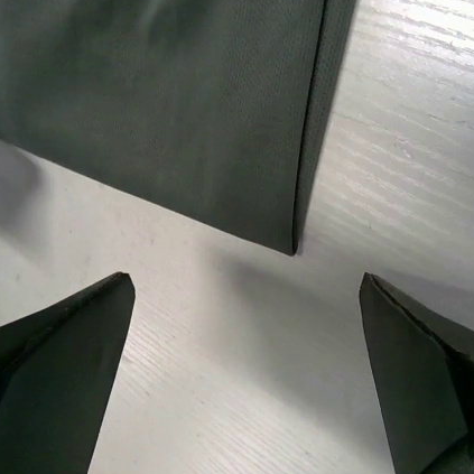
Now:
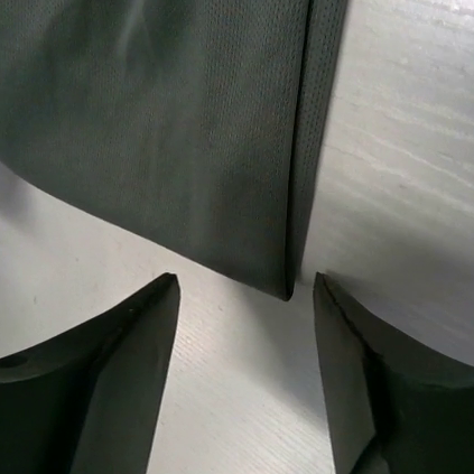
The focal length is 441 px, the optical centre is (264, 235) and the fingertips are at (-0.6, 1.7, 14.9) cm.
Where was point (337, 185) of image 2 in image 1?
[340, 147]
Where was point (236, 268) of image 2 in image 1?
[247, 227]
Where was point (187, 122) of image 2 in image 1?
[207, 91]
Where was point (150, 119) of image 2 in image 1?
[169, 89]
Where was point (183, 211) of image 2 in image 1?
[197, 174]
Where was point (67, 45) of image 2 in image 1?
[92, 19]
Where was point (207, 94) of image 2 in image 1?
[230, 64]
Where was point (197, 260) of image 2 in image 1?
[207, 221]
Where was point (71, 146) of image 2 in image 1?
[87, 115]
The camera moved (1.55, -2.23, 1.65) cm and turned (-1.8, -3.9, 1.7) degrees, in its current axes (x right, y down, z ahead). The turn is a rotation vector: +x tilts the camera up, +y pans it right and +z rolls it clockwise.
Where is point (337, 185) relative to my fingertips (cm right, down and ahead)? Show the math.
Match in image 1: (340, 147)
Lens distortion: small
Without the rotation = (340, 147) rotated by (1.8, 3.9, -1.7) degrees = (369, 128)
Parallax in y = 128 − 185 = -57 px
Pixels from centre = 128 − 235 = -107 px
Depth = (focal length × move down − pixels from centre × move ahead) ÷ parallax = (441 × (-2.23) − (-107) × 1.65) ÷ (-57) = (-983.43 − (-176.55)) ÷ (-57) = -806.88 ÷ (-57) = 14.2 cm
Right of the camera = (x − centre x) × depth ÷ focal length = (337 − 264) × 14.2 ÷ 441 = 2.4 cm
Down from the camera = (y − centre y) × depth ÷ focal length = (185 − 235) × 14.2 ÷ 441 = -1.6 cm
From the fingertips = (right, down, depth) − fingertips = (2.4, -1.6, 14.2) − (-0.6, 1.7, 14.9) = (3.0, -3.3, -0.7) cm
Between the fingers? no
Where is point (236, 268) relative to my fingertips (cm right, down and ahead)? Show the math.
Match in image 1: (247, 227)
Lens distortion: small
Without the rotation = (247, 227) rotated by (1.8, 3.9, -1.7) degrees = (277, 213)
Parallax in y = 213 − 268 = -55 px
Pixels from centre = 213 − 235 = -22 px
Depth = (focal length × move down − pixels from centre × move ahead) ÷ parallax = (441 × (-2.23) − (-22) × 1.65) ÷ (-55) = (-983.43 − (-36.3)) ÷ (-55) = -947.13 ÷ (-55) = 17.2 cm
Right of the camera = (x − centre x) × depth ÷ focal length = (236 − 264) × 17.2 ÷ 441 = -1.1 cm
Down from the camera = (y − centre y) × depth ÷ focal length = (268 − 235) × 17.2 ÷ 441 = 1.3 cm
From the fingertips = (right, down, depth) − fingertips = (-1.1, 1.3, 17.2) − (-0.6, 1.7, 14.9) = (-0.5, -0.4, 2.3) cm
Between the fingers? no
